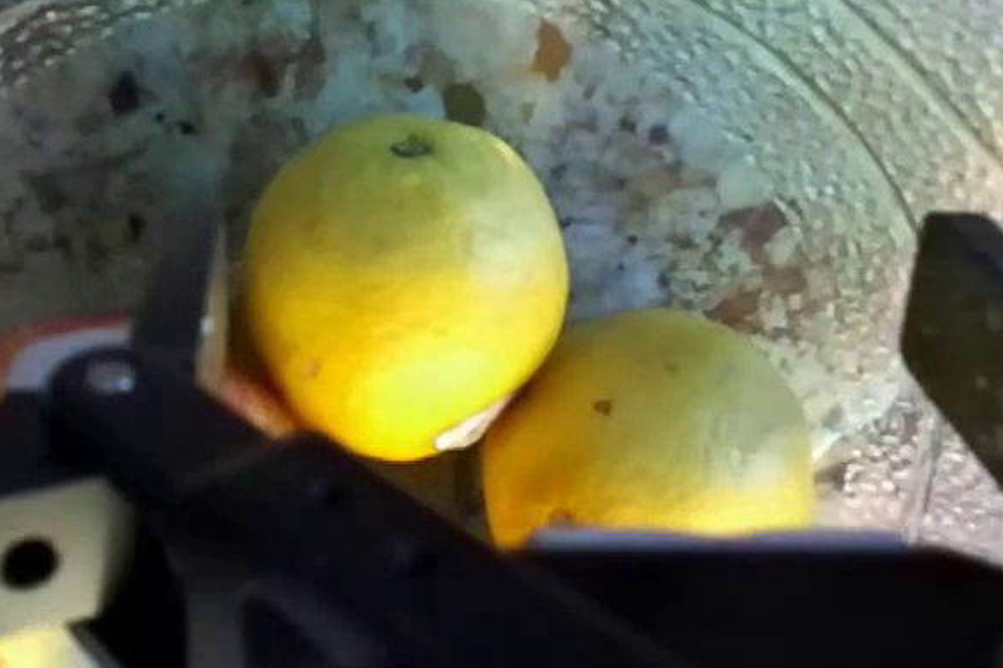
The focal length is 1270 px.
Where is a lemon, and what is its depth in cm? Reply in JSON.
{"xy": [401, 245], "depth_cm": 20.8}
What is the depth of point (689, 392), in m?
0.218
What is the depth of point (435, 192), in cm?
20.9
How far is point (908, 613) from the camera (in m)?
0.089
